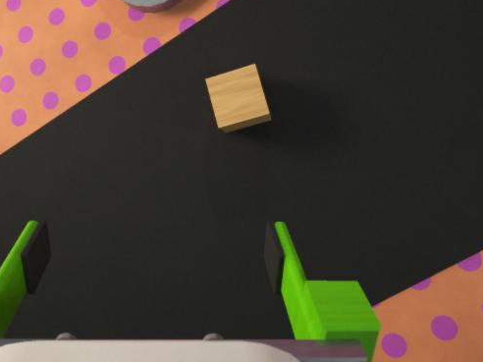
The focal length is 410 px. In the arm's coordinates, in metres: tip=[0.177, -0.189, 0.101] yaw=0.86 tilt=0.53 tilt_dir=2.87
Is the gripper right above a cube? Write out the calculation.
Cube: at (238, 99)
Spot straight below the gripper: (228, 201)
Offset right in the image ≈ 0.013 m
Offset up in the image ≈ 0.078 m
Image right, in the arm's axes = (cos(yaw), sin(yaw)) = (cos(0.86), sin(0.86)) = (0.652, 0.758)
Image up, in the arm's axes = (-sin(yaw), cos(yaw)) = (-0.758, 0.652)
Move = offset right × image right + offset up × image up = 0.013 × (0.652, 0.758) + 0.078 × (-0.758, 0.652) = (-0.051, 0.061) m
New position = tip + move = (0.177, -0.189) + (-0.051, 0.061) = (0.126, -0.128) m
Distance to move = √((-0.051)² + 0.061²) = 0.080 m
Lined up (within 0.02 m)? 0.080 ≥ 0.02, so no
